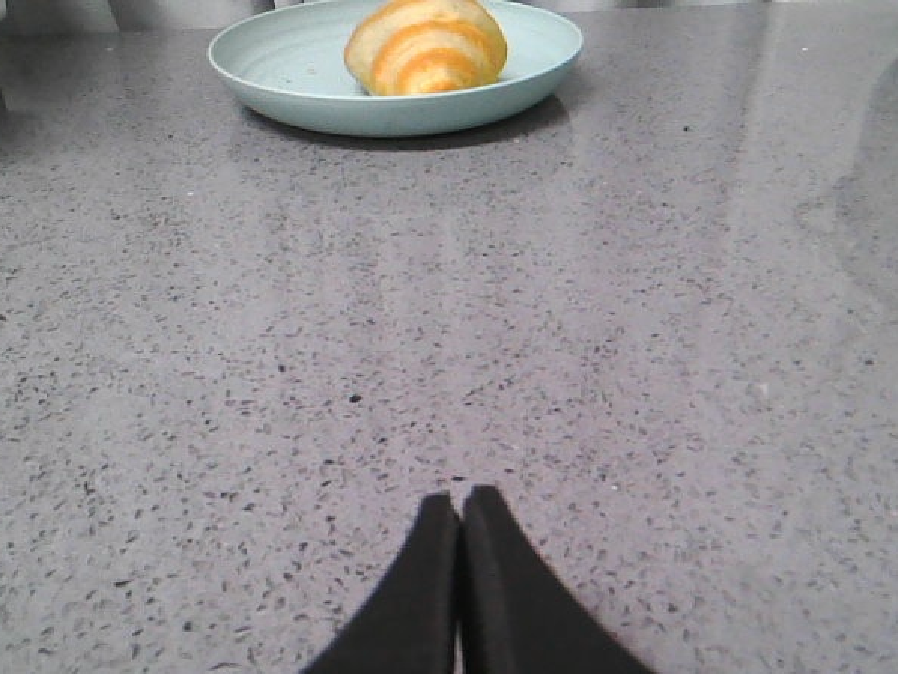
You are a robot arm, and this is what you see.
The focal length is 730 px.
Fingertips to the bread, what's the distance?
30.1 cm
